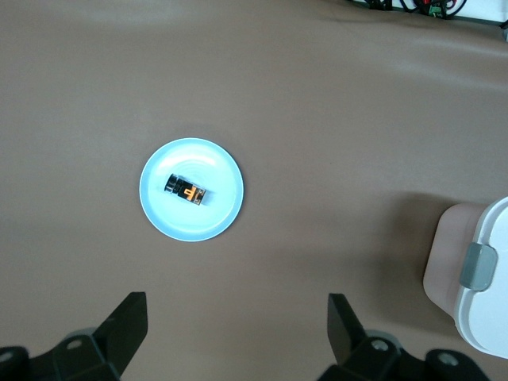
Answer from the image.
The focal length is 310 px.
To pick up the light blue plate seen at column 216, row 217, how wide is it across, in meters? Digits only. 0.188
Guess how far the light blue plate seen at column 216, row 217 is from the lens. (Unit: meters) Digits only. 0.567
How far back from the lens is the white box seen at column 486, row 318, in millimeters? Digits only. 433
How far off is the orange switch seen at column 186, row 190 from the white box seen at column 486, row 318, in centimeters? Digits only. 49.1
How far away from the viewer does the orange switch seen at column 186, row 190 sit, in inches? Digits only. 20.8
